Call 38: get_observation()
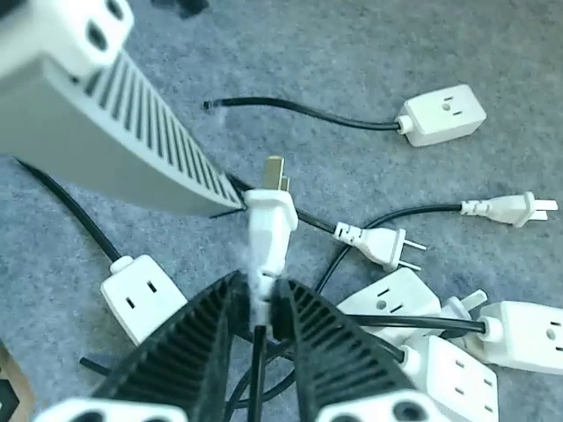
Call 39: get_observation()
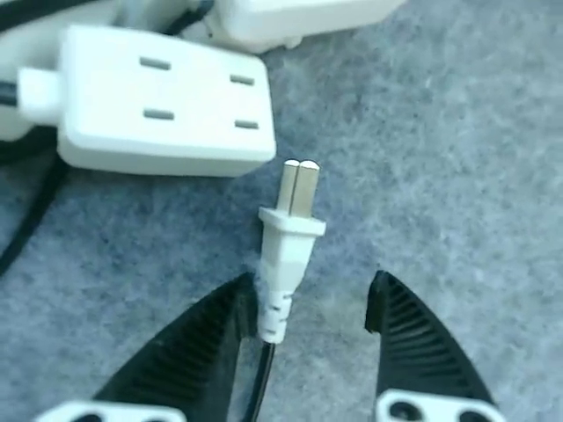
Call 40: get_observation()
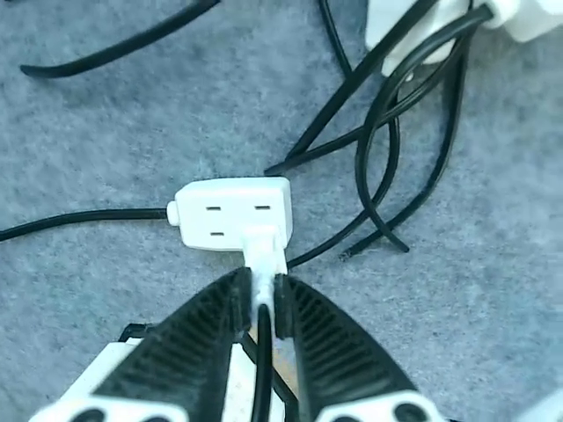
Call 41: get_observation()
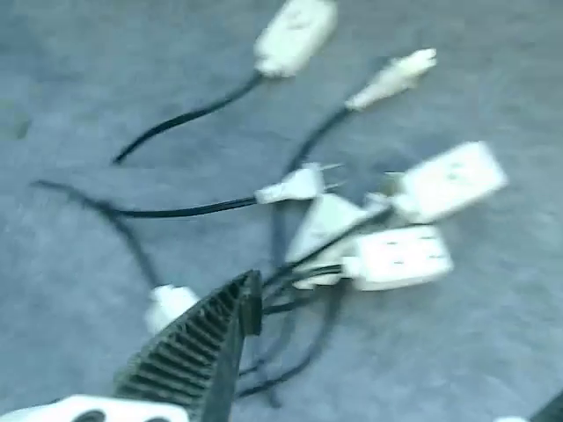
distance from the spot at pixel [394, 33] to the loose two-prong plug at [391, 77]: 3.6 cm
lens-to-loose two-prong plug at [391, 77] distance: 24.8 cm
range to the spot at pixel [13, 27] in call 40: 18.0 cm
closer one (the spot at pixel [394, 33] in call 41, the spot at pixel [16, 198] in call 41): The spot at pixel [394, 33] in call 41
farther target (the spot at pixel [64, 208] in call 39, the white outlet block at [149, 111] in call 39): The spot at pixel [64, 208] in call 39
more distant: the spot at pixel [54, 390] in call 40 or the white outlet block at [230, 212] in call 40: The spot at pixel [54, 390] in call 40
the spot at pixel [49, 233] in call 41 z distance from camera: 29.7 cm
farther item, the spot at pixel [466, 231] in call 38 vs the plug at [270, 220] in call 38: The spot at pixel [466, 231] in call 38
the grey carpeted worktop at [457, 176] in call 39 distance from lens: 13.8 cm
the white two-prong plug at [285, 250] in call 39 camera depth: 12.2 cm
